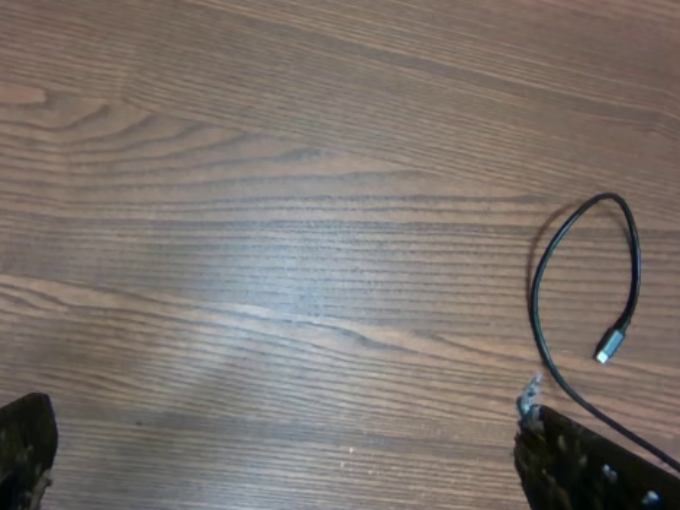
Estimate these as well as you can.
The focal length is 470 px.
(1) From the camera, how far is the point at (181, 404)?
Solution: 28.6 centimeters
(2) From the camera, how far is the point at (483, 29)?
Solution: 40.3 centimeters
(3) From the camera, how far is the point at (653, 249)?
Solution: 41.8 centimeters
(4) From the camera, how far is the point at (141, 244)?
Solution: 29.3 centimeters
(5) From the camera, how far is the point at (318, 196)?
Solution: 33.6 centimeters
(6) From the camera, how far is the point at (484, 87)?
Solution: 39.4 centimeters
